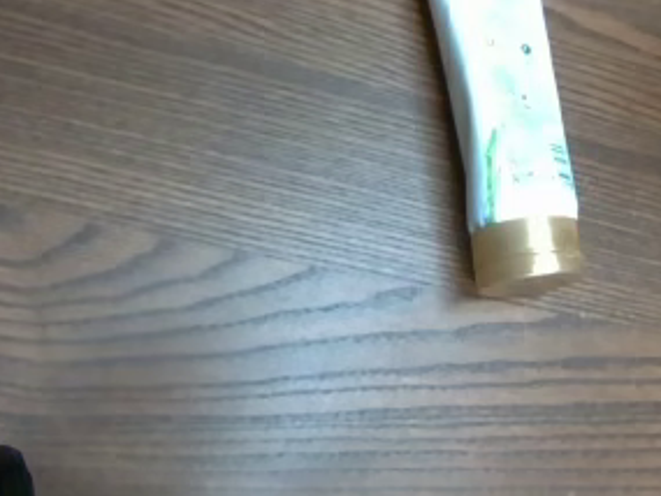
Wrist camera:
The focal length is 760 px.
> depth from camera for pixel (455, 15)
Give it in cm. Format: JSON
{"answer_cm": 33.0}
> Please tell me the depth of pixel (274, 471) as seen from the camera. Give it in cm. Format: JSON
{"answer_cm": 31.9}
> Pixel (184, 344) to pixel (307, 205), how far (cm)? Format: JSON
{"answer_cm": 7.9}
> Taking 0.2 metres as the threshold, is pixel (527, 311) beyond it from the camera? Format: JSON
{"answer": true}
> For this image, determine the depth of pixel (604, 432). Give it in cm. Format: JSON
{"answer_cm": 34.2}
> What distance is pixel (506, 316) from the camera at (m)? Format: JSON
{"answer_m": 0.345}
